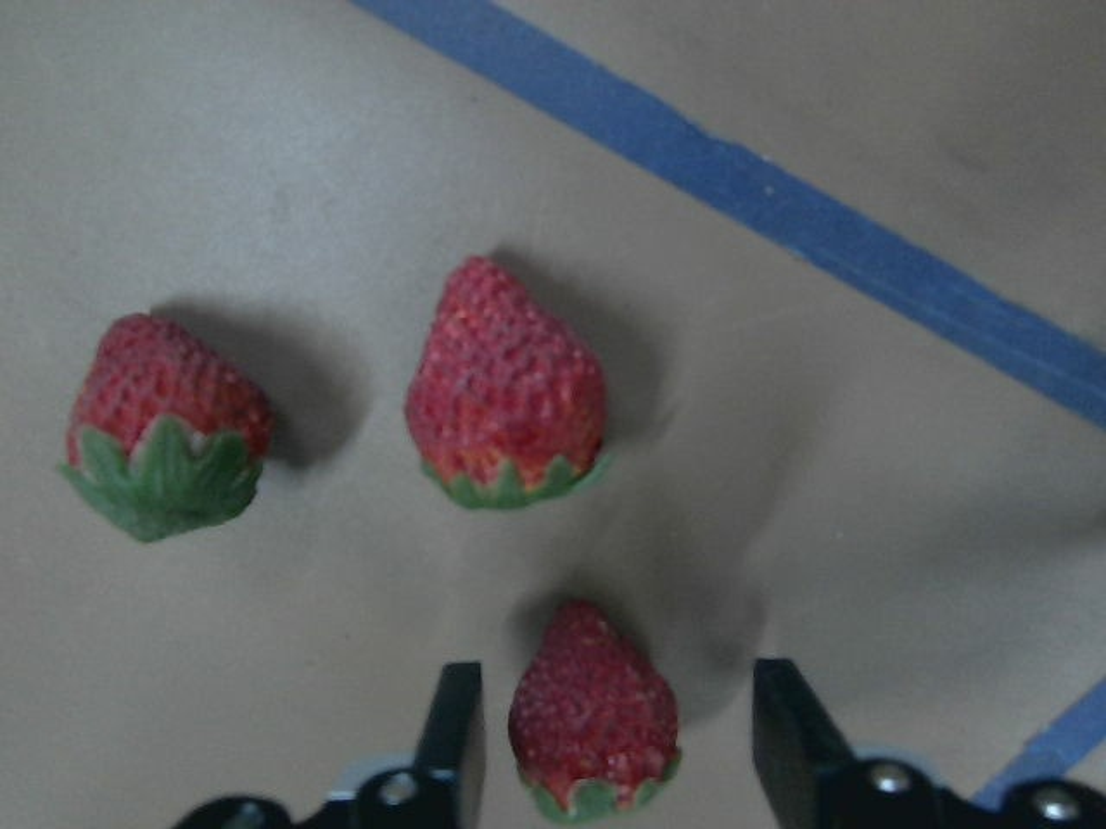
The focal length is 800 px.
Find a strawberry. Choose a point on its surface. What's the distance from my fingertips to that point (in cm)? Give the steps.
Where the fingertips would meet: pixel (616, 706), depth ≈ 16.0 cm
Strawberry: pixel (170, 430), depth ≈ 12.1 cm
Forward = object depth − fingertip depth = 12.1 − 16.0 = -3.9 cm
Right of the fingertips ≈ -7.0 cm
Down from the fingertips ≈ -5.6 cm
Straight-line distance = √(forward² + right² + down²) = √((-3.9)² + (-7.0)² + (-5.6)²) = 9.8 cm
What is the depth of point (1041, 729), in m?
0.15
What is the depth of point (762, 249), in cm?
12.5
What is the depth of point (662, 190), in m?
0.12
